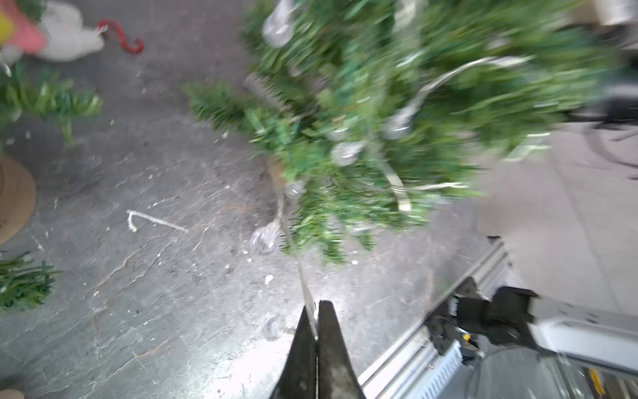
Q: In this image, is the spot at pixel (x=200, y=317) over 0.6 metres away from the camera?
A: no
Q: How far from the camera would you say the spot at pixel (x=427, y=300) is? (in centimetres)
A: approximately 48 centimetres
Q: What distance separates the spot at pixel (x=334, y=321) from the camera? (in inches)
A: approximately 3 inches
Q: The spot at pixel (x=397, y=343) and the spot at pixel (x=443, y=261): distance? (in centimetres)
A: approximately 22 centimetres
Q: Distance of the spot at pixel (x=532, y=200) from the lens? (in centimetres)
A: approximately 60 centimetres
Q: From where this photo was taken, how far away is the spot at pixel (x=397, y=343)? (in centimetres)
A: approximately 41 centimetres
